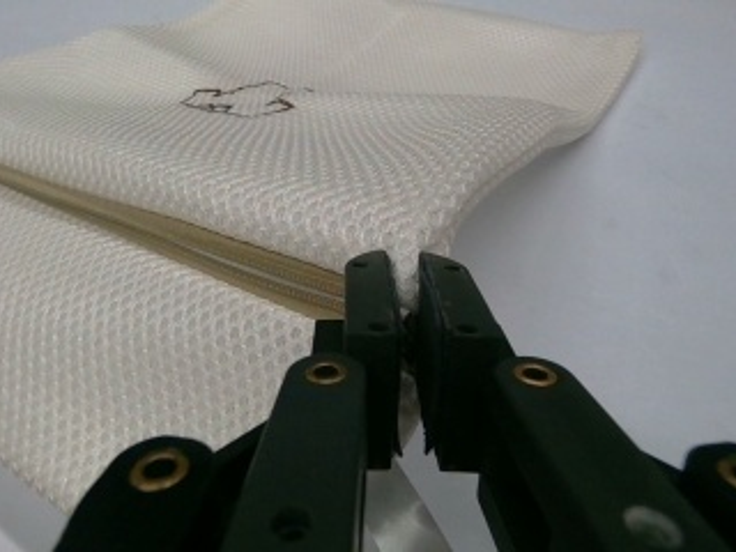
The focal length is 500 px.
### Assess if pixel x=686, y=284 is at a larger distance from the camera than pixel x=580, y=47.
no

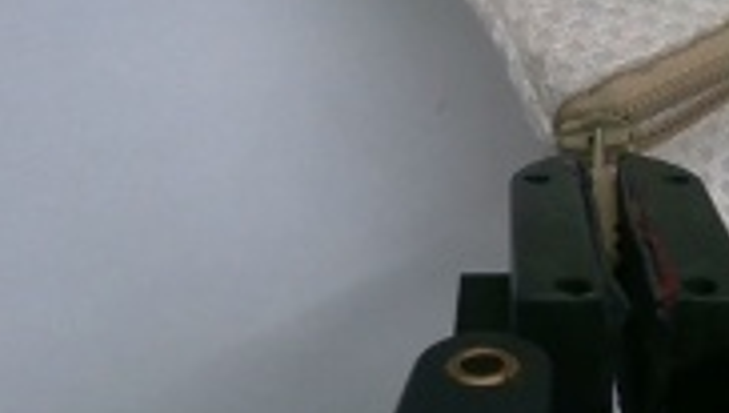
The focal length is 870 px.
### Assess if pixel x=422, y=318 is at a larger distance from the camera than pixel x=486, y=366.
yes

